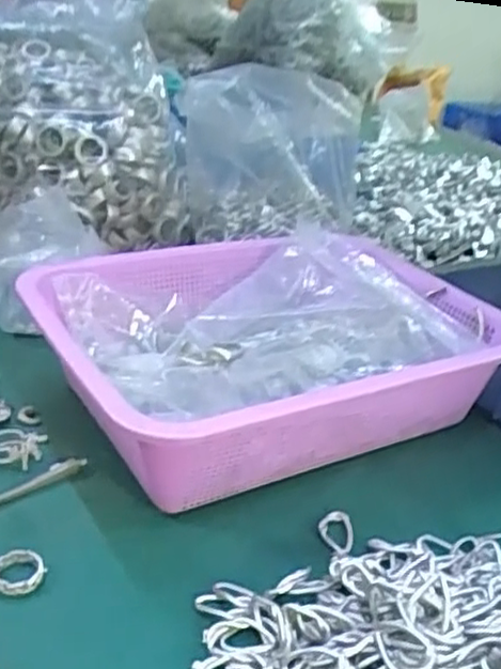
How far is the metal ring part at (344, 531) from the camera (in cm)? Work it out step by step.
Edge pixels: (335, 510), (335, 556)
True size: about 2.6 cm
Size in pixels = 556 - 510 = 46 px
Focal length: about 730 px
Depth = focal length * true size / size in pixels = 730 * 2.6 / 46 = 41.3 cm
